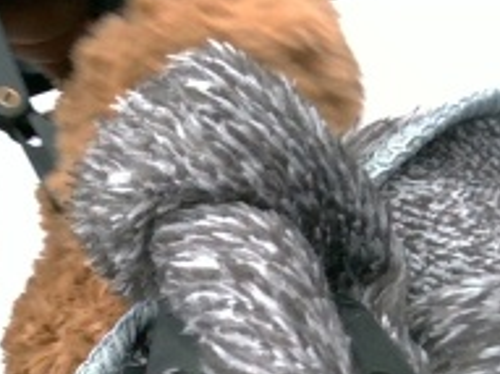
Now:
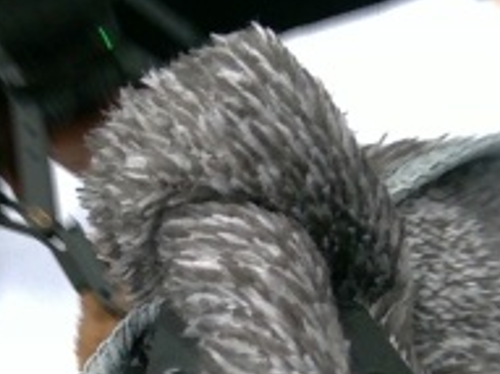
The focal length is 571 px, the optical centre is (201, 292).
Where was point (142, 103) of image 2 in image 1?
moved
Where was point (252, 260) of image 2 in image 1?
moved
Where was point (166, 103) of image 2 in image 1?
moved
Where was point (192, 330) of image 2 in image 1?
moved
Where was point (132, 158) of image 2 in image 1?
moved
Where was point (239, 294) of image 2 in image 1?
moved
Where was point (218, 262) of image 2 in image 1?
moved
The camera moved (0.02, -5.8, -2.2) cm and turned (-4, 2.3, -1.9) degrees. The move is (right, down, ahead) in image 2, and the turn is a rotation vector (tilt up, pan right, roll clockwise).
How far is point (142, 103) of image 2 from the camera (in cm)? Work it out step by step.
Match in image 1: it moved, so can't triangulate
Depth ≈ 9.6 cm
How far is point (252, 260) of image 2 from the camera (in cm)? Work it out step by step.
Match in image 1: it moved, so can't triangulate
Depth ≈ 8.6 cm
